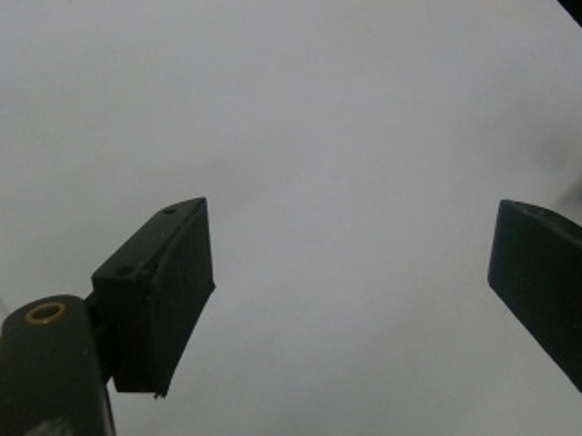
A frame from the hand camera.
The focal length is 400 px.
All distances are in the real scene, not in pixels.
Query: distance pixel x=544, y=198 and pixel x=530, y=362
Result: 13.4 cm
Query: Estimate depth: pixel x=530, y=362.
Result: 24.1 cm
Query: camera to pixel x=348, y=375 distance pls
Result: 20.3 cm
